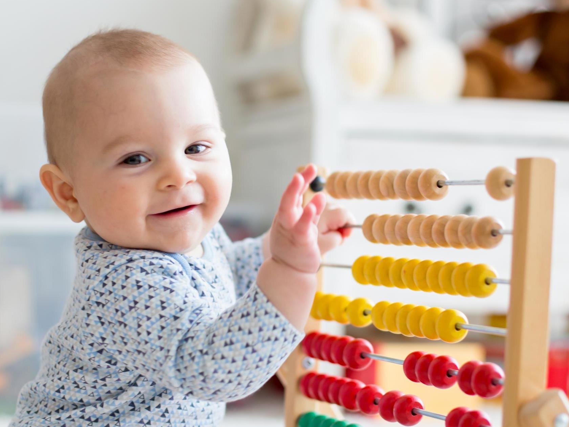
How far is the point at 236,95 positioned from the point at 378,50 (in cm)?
50

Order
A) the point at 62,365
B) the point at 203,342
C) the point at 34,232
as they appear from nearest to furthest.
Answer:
the point at 203,342
the point at 62,365
the point at 34,232

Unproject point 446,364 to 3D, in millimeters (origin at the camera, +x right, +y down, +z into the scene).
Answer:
(153, 143, 769)

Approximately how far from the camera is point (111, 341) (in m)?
0.72

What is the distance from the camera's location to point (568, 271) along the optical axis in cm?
174

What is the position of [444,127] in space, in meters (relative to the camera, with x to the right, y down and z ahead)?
(0.33, -0.18, 1.68)

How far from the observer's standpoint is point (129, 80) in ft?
2.36

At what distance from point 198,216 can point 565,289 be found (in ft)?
3.95

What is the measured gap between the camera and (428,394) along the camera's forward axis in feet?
5.38

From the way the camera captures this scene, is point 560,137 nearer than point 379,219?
No

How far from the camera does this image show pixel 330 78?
5.37 feet

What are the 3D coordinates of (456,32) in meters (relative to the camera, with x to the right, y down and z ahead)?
(0.47, -0.49, 2.24)

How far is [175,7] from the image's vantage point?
83.2 inches

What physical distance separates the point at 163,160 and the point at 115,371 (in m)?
0.20

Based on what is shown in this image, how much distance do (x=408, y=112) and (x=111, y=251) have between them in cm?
103

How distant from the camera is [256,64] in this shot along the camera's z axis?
1.89m

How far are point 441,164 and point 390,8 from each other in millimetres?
683

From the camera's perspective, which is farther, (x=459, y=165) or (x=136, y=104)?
(x=459, y=165)

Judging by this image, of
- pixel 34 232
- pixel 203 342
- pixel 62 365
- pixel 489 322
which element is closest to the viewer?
pixel 203 342

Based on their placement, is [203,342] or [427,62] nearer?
[203,342]

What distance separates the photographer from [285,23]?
200cm

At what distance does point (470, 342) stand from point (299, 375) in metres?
1.16

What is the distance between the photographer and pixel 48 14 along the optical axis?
2.04 meters
